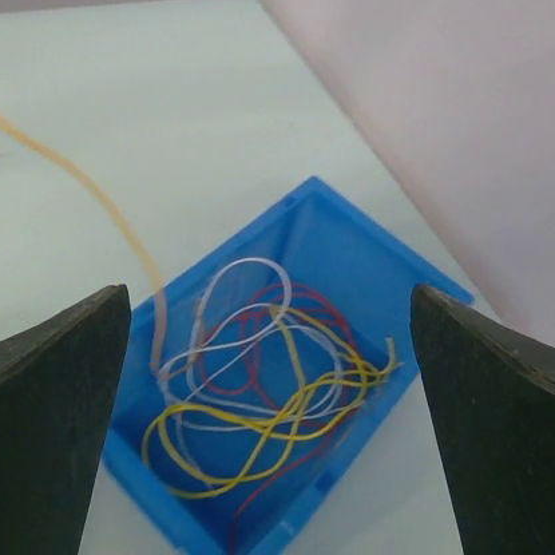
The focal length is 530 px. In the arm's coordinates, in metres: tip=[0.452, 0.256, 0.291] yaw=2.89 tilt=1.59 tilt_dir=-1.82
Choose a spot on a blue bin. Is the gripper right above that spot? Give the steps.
Blue bin: at (326, 244)
Where the gripper would land: (189, 512)
Gap right in the picture ≈ 0.086 m
Gap up in the picture ≈ 0.187 m
Picture right, in the arm's axes = (cos(yaw), sin(yaw)) = (cos(2.89), sin(2.89)) = (-0.969, 0.249)
Picture up, in the arm's axes = (-sin(yaw), cos(yaw)) = (-0.249, -0.969)
Move = gap right · picture right + gap up · picture up = 0.086 · (-0.969, 0.249) + 0.187 · (-0.249, -0.969) = (-0.130, -0.160) m
Goal = tip + move = (0.452, 0.256) + (-0.130, -0.160) = (0.322, 0.096) m
Distance to move = √((-0.130)² + (-0.160)²) = 0.206 m
Lined up (within 0.02 m)? 0.206 ≥ 0.02, so no
